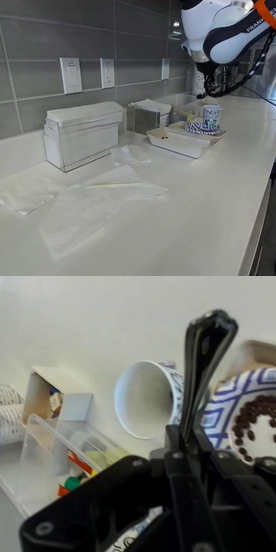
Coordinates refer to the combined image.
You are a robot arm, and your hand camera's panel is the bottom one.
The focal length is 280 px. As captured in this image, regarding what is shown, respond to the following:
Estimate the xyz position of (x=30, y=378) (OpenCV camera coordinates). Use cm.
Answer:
(-21.7, -7.2, 56.1)

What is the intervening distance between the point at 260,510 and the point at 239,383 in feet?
0.798

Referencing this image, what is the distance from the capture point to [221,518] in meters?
0.091

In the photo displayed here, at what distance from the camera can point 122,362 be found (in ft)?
1.576

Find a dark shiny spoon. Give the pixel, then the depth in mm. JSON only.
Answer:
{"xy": [210, 345], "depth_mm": 133}

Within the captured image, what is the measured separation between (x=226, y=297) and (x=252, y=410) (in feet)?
0.474

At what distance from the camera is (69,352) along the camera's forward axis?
1.894ft

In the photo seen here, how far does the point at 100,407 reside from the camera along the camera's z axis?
1.724ft

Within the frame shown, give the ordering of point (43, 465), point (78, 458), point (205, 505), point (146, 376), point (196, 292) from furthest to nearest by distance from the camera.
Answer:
point (43, 465), point (78, 458), point (196, 292), point (146, 376), point (205, 505)

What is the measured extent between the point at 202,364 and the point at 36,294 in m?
0.626

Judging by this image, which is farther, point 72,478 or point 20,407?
point 20,407

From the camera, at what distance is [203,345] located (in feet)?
0.439

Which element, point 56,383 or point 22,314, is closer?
point 56,383

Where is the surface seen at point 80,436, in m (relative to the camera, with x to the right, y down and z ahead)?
(-0.103, 0.041, 0.504)

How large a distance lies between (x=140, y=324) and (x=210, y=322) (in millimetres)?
335

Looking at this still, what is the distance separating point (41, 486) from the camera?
606mm

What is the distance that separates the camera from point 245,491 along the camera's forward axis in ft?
0.312

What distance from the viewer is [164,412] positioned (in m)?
0.332
